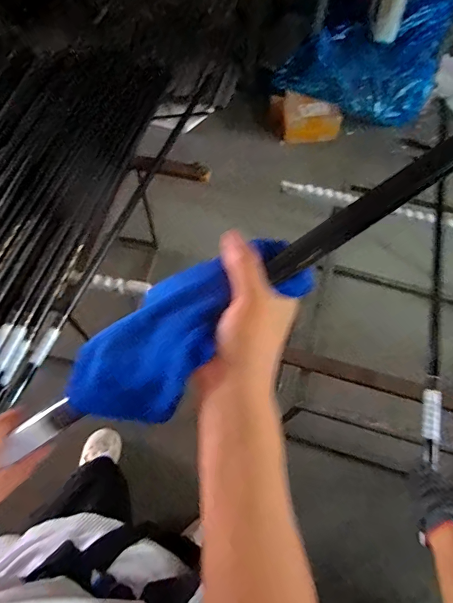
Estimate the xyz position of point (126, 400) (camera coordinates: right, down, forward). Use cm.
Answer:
(-7.8, 7.7, 30.3)

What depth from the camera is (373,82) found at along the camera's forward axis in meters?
1.628

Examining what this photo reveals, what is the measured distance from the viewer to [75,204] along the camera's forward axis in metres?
0.965

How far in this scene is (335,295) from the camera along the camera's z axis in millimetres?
1388

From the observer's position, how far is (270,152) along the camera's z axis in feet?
5.516

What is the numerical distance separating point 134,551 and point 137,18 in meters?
1.690

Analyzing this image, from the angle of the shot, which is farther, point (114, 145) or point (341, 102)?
point (341, 102)

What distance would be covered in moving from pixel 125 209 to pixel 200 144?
2.972ft

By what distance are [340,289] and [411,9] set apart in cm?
129.2

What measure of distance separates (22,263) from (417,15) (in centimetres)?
184.6

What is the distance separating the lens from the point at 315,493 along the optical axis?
3.926ft

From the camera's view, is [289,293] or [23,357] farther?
[23,357]

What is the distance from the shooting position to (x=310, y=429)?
122.3cm

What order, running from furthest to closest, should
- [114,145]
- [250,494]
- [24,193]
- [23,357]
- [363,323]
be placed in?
1. [363,323]
2. [114,145]
3. [24,193]
4. [23,357]
5. [250,494]

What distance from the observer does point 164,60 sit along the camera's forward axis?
63.81 inches

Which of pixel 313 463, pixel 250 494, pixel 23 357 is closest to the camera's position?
pixel 250 494

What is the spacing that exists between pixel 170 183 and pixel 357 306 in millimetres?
905

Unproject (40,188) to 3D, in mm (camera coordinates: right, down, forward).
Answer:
(-447, -272, 938)

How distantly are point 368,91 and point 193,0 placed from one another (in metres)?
0.772

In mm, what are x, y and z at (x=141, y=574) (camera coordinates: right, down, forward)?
(-85, 273, 389)

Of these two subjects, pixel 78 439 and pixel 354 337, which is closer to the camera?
pixel 78 439

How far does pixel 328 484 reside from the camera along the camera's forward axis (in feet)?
3.911

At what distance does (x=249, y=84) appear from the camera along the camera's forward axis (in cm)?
172.3
